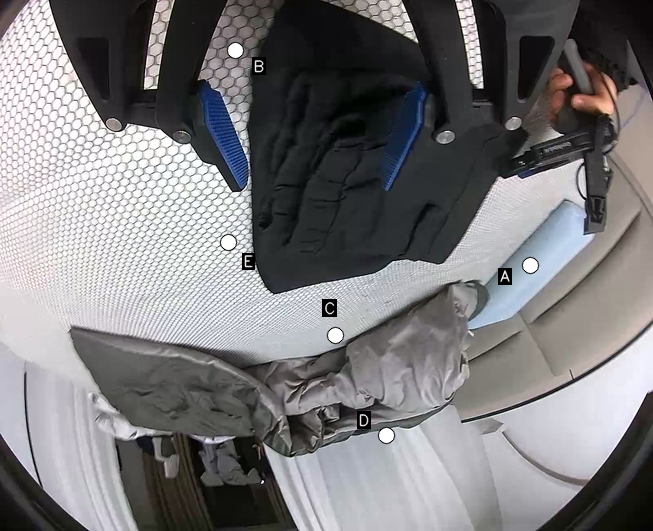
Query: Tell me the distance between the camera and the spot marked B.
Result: I'd estimate 130 mm.
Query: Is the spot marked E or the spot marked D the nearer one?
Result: It looks like the spot marked E is nearer.
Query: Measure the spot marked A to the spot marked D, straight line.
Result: Roughly 1378 mm.
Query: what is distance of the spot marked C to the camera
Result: It's about 657 mm away.
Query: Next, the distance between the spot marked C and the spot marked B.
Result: Approximately 656 mm.
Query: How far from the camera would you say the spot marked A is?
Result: The depth is 622 mm.
